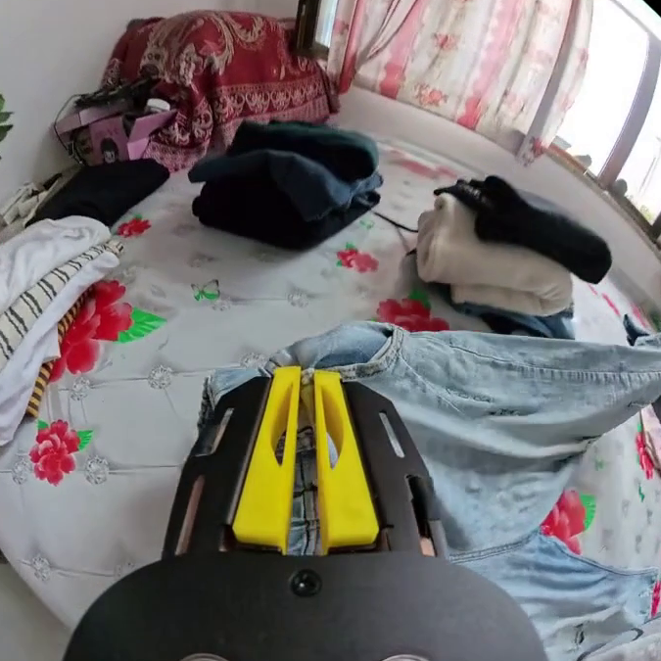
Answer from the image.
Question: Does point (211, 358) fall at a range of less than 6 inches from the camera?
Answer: No.

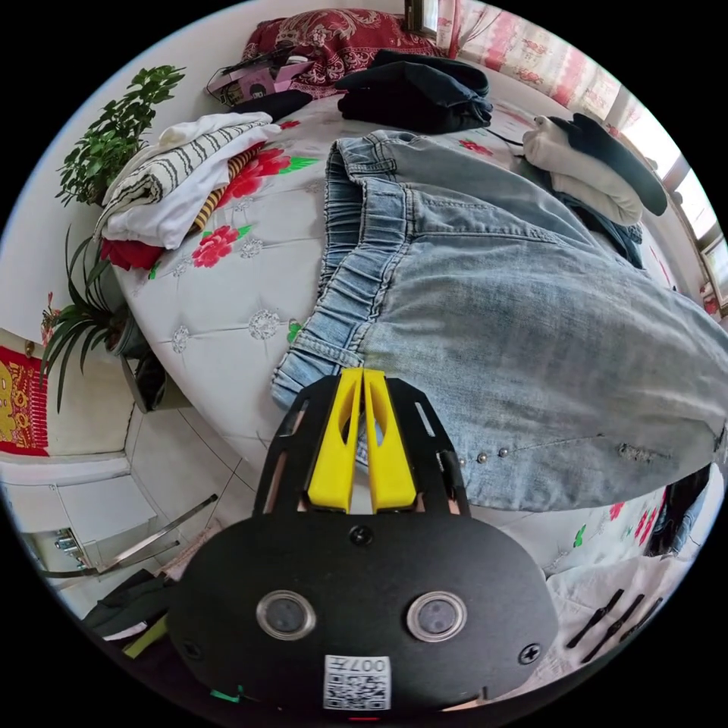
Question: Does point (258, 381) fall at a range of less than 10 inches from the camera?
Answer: Yes.

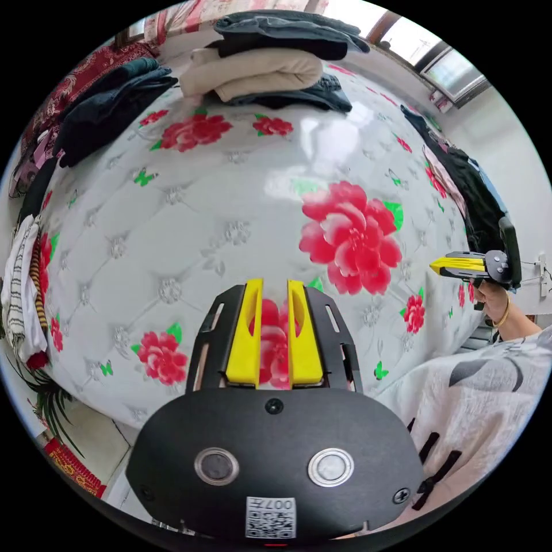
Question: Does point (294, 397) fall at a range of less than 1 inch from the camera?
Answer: No.

